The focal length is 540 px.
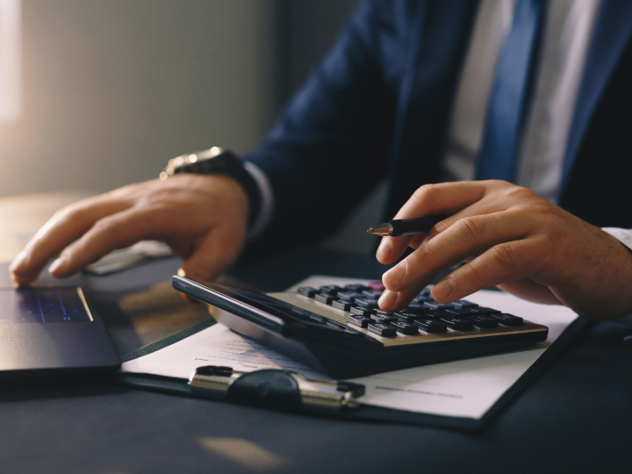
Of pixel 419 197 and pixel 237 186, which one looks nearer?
pixel 419 197

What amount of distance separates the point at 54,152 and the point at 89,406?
1.67 meters

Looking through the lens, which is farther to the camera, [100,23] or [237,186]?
[100,23]

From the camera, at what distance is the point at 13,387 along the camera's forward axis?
33 centimetres

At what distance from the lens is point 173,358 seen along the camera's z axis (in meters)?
0.38

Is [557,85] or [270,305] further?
[557,85]

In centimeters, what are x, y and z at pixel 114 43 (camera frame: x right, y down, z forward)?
(-68, -65, 183)

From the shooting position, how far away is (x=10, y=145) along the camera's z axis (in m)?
1.68

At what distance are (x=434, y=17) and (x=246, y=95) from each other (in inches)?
57.3

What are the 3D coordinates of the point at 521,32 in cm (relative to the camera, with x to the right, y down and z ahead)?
(34, -34, 91)

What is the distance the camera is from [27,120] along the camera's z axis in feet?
5.59

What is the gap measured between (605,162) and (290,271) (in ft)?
1.68

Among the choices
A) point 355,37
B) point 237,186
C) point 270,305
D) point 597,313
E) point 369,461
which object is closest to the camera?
point 369,461

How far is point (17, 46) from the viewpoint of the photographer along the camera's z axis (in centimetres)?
163

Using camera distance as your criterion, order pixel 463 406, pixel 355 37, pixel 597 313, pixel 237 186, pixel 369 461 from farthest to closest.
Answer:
pixel 355 37
pixel 237 186
pixel 597 313
pixel 463 406
pixel 369 461

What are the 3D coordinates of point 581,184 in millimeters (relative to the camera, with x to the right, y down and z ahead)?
(408, -80, 837)

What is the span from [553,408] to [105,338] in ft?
1.00

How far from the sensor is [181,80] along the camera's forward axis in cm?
208

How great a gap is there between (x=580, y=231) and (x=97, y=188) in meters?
1.77

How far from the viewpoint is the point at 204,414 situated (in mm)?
304

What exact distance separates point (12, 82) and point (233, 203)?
132 centimetres

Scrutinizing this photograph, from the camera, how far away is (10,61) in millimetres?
1649

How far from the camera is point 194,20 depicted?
2092mm
